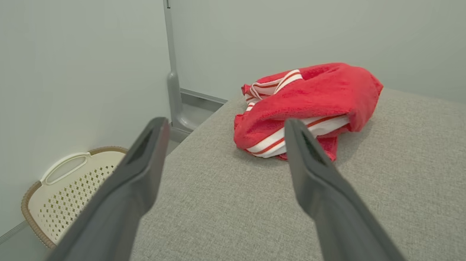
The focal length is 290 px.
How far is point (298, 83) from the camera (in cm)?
31.4
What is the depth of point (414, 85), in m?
0.732
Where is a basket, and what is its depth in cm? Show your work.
Pixel: (73, 188)
Edge pixels: (32, 229), (93, 150)
Size in pixels = sqrt((93 - 32)^2 + (229 - 150)^2) = 100 px
Real size ≈ 20.4 cm
Depth = focal length * real size / size in pixels = 290 * 20.4 / 100 = 59.2 cm
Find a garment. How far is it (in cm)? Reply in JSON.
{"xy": [306, 106], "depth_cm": 29.2}
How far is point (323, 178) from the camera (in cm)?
7.7
